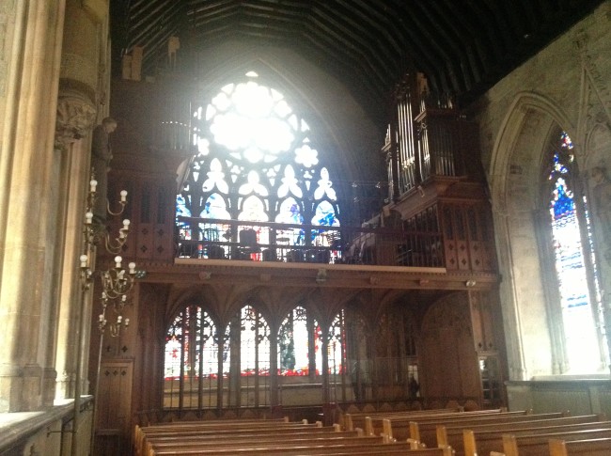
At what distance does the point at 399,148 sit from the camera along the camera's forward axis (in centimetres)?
1479

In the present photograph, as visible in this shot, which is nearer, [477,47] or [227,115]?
[477,47]

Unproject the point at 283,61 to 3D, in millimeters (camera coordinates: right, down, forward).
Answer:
(-649, -4885, 17641)

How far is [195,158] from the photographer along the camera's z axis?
52.3 ft

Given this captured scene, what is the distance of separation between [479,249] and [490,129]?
2729mm

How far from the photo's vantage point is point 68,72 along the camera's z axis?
5.78 metres

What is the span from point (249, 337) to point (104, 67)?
6.48 m

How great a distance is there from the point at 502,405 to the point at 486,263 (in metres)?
2.94

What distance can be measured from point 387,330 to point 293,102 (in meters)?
7.58

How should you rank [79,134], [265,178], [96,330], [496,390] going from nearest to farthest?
[79,134] < [96,330] < [496,390] < [265,178]

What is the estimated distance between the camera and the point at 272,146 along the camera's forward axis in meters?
17.2

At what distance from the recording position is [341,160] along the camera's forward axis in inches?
680

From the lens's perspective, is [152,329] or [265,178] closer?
[152,329]

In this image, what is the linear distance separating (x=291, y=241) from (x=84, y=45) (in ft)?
32.3

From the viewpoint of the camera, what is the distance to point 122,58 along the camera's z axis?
12562 millimetres

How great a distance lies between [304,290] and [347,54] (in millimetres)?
7255

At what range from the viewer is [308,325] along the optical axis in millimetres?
13750

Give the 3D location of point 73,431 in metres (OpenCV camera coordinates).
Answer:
(-1.87, 1.64, 4.85)

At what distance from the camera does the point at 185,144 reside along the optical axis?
12.4m

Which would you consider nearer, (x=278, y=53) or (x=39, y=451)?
(x=39, y=451)

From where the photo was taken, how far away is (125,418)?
10.2 metres

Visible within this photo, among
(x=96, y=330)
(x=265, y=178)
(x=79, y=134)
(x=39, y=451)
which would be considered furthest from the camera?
(x=265, y=178)

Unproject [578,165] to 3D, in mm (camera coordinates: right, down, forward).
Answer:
(5003, -1154, 11008)
